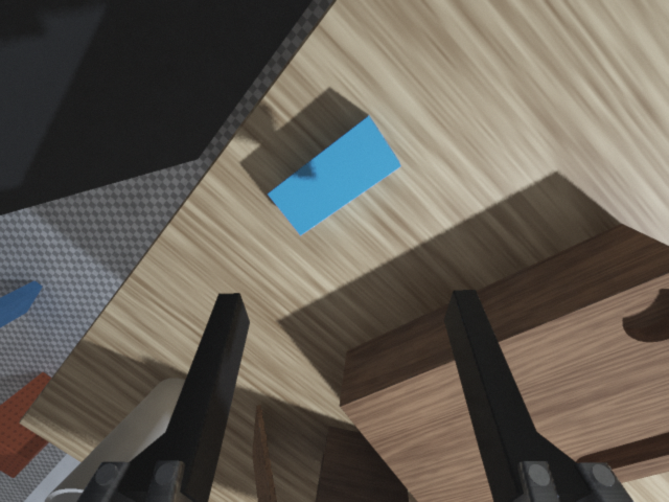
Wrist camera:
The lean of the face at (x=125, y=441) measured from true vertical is 6 deg.
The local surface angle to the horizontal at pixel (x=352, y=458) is 90 deg.
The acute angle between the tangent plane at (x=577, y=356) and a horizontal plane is 0 deg.
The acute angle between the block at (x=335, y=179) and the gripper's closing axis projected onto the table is 35 deg.
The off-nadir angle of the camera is 24 deg.
